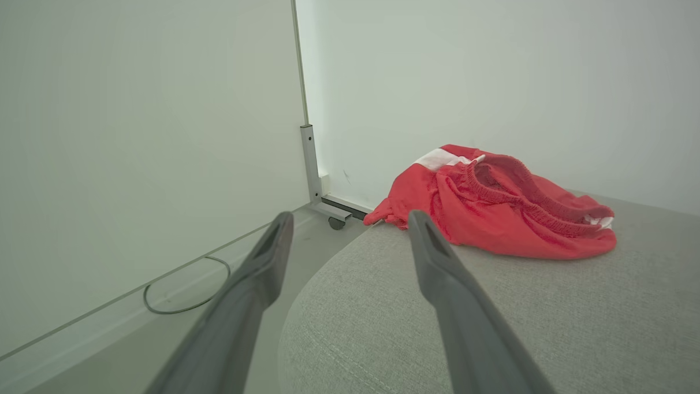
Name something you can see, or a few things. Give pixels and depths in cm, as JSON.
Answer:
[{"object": "red garment", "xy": [498, 206], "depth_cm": 33.5}]

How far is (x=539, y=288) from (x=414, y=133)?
0.615 metres

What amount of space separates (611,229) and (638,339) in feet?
0.571

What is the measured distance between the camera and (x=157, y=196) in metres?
0.629

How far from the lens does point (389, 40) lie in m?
0.789

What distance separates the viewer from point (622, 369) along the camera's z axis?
7.92 inches

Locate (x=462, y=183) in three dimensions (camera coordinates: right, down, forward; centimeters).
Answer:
(14.6, -1.7, 36.3)

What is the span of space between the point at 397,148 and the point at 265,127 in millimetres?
401

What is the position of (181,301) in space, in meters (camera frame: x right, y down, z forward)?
(-0.462, 0.286, 0.740)

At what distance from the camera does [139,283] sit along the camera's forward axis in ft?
2.063

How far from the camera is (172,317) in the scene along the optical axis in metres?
0.679

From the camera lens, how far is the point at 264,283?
0.262 feet

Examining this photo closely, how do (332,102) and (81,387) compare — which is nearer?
(81,387)

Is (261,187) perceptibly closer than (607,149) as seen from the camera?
No

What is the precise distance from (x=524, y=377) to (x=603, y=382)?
0.240 metres

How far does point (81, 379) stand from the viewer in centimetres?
52.7

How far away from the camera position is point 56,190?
1.595ft

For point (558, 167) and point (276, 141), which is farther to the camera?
point (276, 141)
